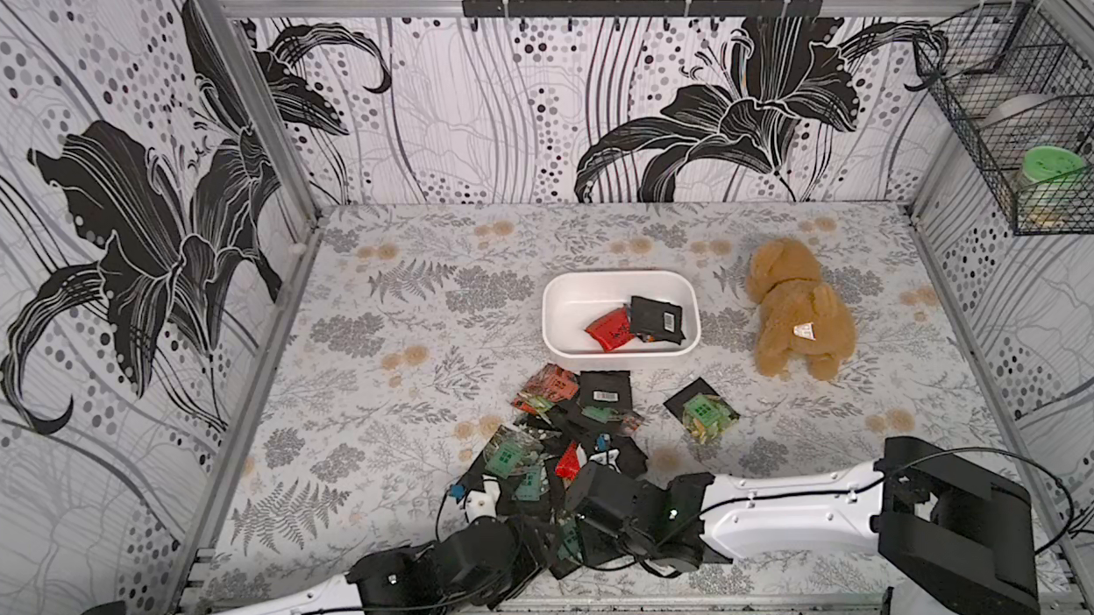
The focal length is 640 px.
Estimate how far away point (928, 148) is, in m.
1.176
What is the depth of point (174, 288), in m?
0.868
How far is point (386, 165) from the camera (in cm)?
120.0
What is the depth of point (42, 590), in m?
0.676
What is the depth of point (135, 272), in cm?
79.3
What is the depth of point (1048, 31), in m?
0.876
